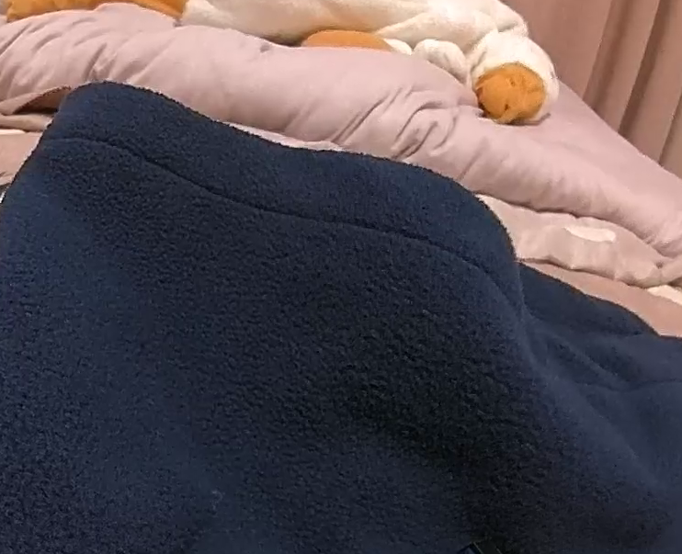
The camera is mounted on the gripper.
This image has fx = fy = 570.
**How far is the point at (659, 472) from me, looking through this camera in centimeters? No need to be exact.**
13

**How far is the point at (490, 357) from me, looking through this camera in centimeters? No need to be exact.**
11

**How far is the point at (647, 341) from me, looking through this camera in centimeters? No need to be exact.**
17

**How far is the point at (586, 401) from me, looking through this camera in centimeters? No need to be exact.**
13

